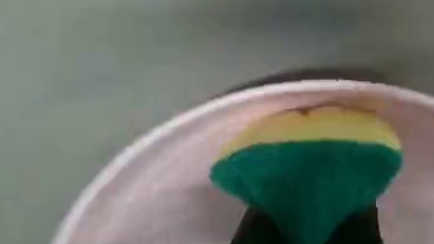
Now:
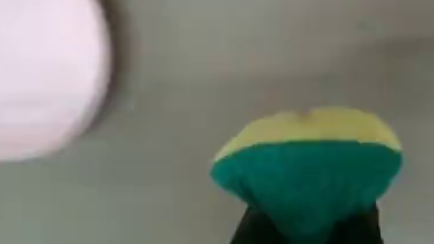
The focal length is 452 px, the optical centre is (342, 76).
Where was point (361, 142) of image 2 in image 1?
moved
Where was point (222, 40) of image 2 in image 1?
out of view
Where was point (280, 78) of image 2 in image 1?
out of view
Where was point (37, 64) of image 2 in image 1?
out of view
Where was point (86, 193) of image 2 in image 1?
out of view
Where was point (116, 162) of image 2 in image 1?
out of view
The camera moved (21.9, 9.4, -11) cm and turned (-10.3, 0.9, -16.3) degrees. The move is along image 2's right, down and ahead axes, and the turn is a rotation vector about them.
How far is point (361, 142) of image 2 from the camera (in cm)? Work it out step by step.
In image 1: it moved, so can't triangulate
Estimated depth ~ 13.5 cm
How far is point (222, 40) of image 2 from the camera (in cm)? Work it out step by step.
In image 1: out of view, so can't triangulate
Estimated depth ~ 30.9 cm
